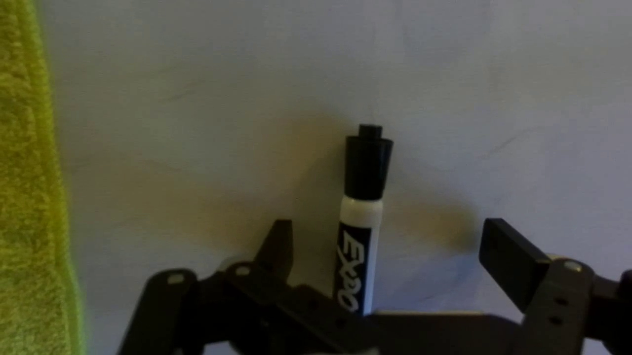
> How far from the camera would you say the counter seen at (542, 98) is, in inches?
Around 6.1 inches.
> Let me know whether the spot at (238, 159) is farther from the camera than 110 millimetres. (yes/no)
Yes.
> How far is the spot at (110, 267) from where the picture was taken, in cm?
Around 15.9 centimetres.
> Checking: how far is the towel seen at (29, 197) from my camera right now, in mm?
Around 146 millimetres.
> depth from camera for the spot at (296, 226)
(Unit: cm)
Around 16.1 centimetres.
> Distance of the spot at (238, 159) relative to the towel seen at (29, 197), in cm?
Around 8.4 centimetres.
